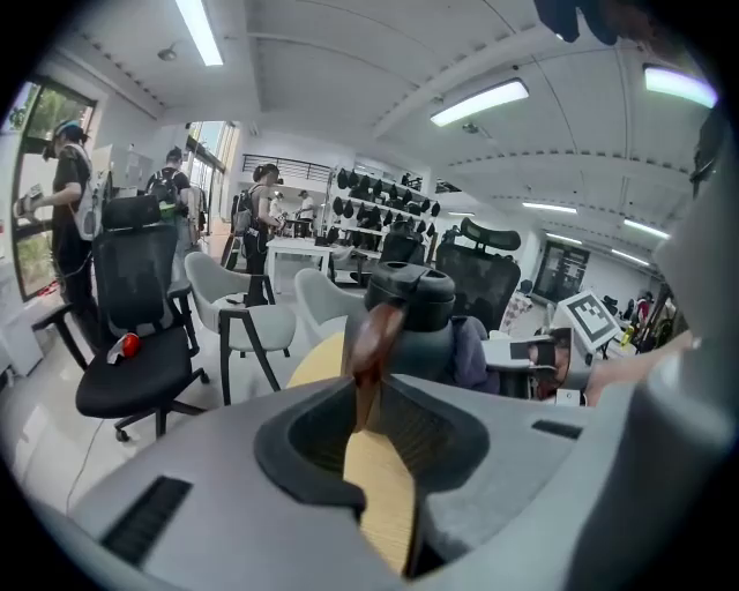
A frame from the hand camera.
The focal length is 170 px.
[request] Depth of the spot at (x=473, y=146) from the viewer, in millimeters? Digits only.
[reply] 2185
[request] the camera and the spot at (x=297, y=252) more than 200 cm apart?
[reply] no
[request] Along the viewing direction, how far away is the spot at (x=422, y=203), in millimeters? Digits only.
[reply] 2955
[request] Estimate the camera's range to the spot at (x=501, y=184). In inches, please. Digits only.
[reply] 120.9
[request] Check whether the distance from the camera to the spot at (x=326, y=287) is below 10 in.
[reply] no
